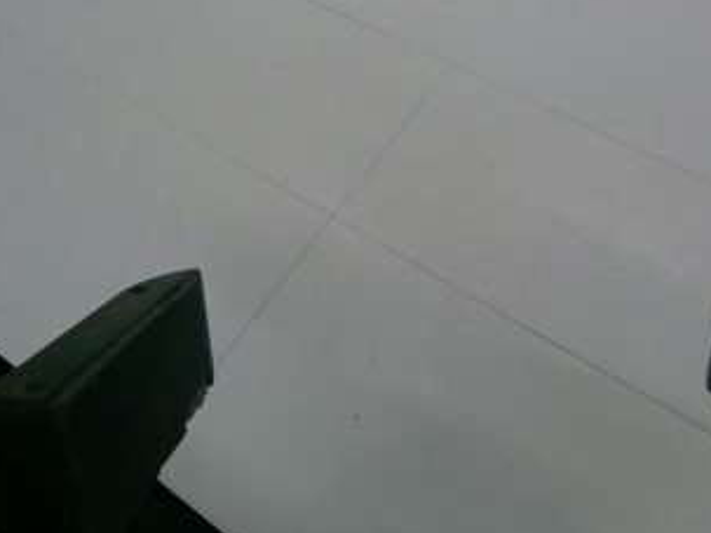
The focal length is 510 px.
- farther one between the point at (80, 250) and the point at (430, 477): The point at (80, 250).
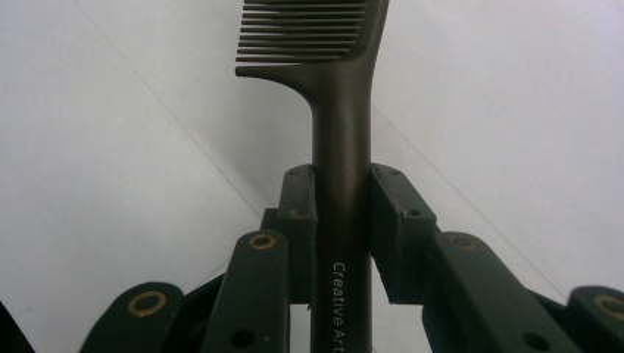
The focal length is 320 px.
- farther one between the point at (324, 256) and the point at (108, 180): The point at (108, 180).
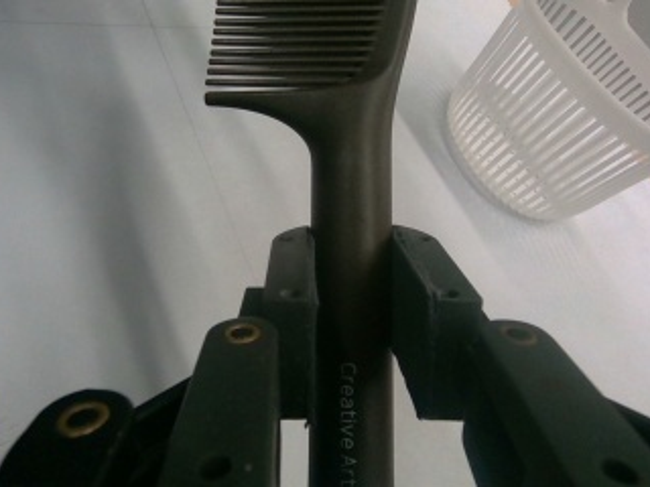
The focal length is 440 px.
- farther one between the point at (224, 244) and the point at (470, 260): The point at (470, 260).
